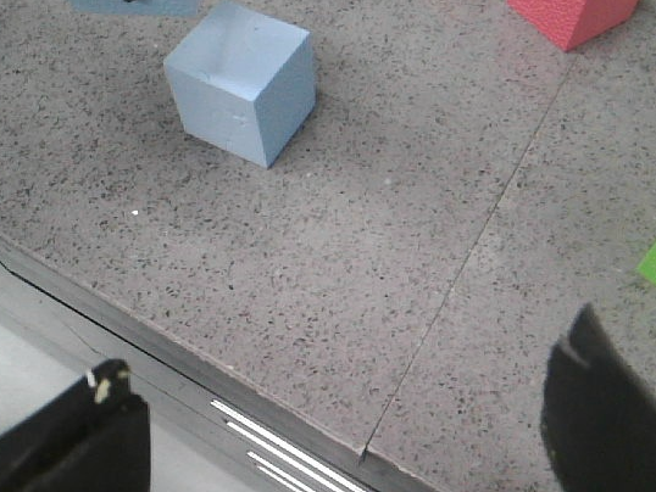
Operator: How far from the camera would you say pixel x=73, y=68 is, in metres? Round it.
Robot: 0.40
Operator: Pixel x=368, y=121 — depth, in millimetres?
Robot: 377
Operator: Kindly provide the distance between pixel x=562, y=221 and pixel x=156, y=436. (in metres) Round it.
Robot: 0.95
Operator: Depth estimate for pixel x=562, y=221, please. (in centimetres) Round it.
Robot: 34
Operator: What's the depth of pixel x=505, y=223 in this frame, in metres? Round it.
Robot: 0.34
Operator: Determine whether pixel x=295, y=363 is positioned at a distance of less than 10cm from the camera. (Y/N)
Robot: N
